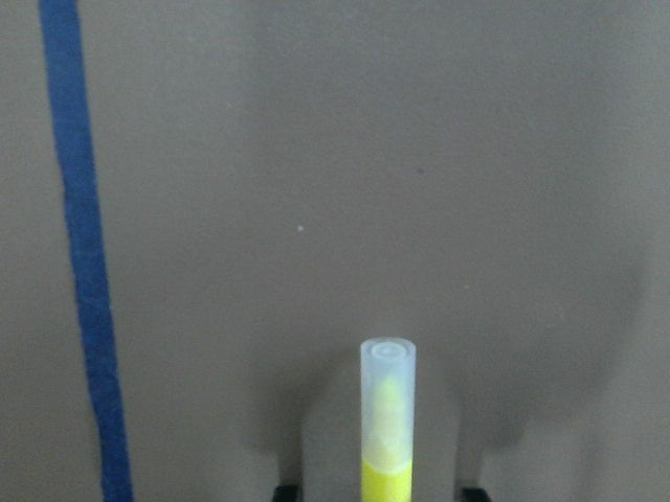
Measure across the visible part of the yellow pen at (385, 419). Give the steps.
Real size ≈ 1.6 cm
Edges: (361, 419), (414, 419)
Size in pixels = 414 - 361 = 53 px
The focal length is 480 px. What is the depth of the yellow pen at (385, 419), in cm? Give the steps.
Distance = focal length * real size / size in pixels = 480 * 1.6 / 53 = 14.5 cm
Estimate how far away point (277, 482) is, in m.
0.157
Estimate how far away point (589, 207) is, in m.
0.135
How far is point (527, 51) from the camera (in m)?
0.125
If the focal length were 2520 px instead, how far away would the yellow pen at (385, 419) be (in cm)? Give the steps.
Distance = focal length * real size / size in pixels = 2520 * 1.6 / 53 = 76.1 cm
